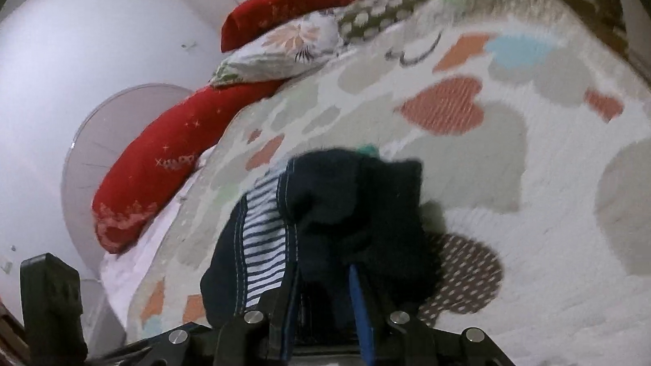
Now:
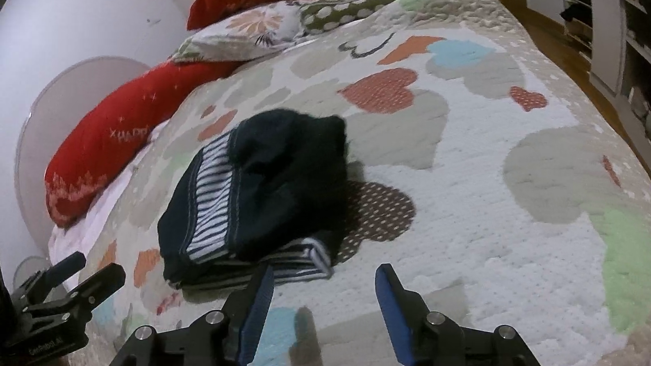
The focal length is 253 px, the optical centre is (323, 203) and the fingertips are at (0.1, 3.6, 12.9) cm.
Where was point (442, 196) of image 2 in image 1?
[532, 249]
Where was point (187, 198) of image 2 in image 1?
[234, 254]
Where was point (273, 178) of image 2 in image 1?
[338, 241]
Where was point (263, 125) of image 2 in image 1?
[318, 171]
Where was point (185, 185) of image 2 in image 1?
[231, 236]
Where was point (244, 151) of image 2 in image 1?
[298, 206]
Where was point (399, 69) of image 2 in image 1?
[459, 76]
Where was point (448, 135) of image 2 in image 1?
[533, 161]
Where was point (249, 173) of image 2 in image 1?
[306, 235]
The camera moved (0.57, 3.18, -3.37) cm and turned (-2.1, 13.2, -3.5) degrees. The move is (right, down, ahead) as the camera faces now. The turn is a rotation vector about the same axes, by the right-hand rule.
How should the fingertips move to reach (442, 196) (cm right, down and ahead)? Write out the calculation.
Same point in image 1: (532, 249)
Lens distortion: too large to triangulate
Depth by eye: about 15.6 cm
Right of the camera: about 8.1 cm
Down from the camera: about -0.5 cm
Offset = (right, down, depth) - fingertips = (8.1, -0.5, 15.6) - (0.1, 3.6, 12.9) = (8.0, -4.1, 2.7) cm
If I closed now, would that point be between the fingertips? no
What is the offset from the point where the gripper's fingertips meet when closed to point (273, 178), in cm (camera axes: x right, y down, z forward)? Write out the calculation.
Same point in image 1: (338, 241)
Lens distortion: small
Corrected for the turn = (338, 241) rotated by (2.1, -13.2, 3.5) degrees = (277, 231)
Shift in y = 231 - 178 = 53 px
Pixels from centre = 231 - 203 = 28 px
Depth = (focal length * move down - pixels from centre * move ahead) / shift = (253 * 3.18 - 28 * (-3.37)) / 53 = (804.54 - (-94.36)) / 53 = 898.9 / 53 = 17.0 cm
Right of the camera = (x - centre x) * depth / focal length = (273 - 323) * 17.0 / 253 = -3.4 cm
Down from the camera = (y - centre y) * depth / focal length = (178 - 203) * 17.0 / 253 = -1.7 cm
Offset = (right, down, depth) - fingertips = (-3.4, -1.7, 17.0) - (0.1, 3.6, 12.9) = (-3.5, -5.3, 4.1) cm
If I closed now, would that point be between the fingertips? no
